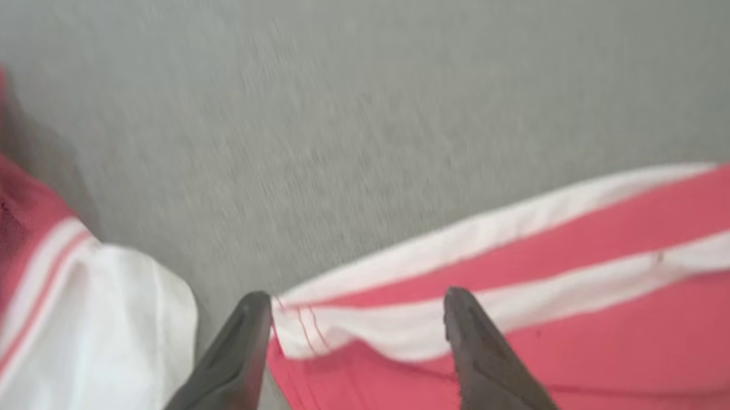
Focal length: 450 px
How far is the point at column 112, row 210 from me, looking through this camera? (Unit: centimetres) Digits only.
20.5
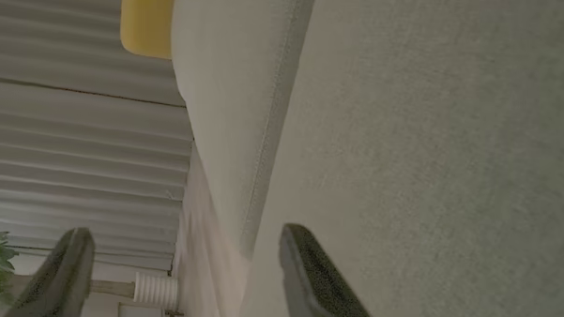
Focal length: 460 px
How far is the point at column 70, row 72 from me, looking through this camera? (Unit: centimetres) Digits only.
358.5
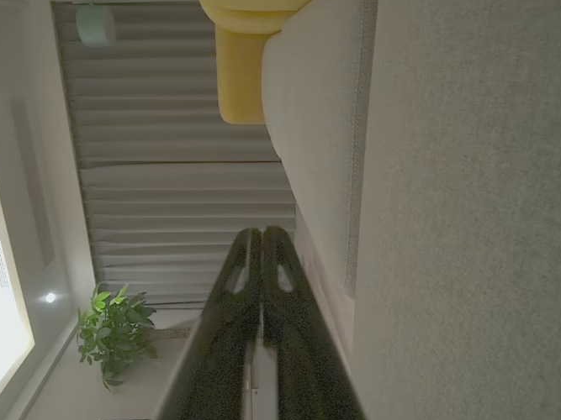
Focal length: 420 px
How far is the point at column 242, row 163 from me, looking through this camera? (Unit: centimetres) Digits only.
397.9
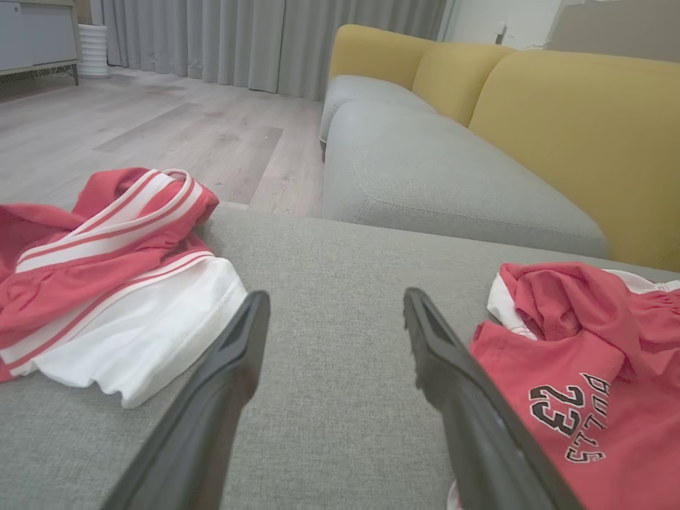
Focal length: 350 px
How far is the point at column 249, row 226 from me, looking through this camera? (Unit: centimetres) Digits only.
39.1
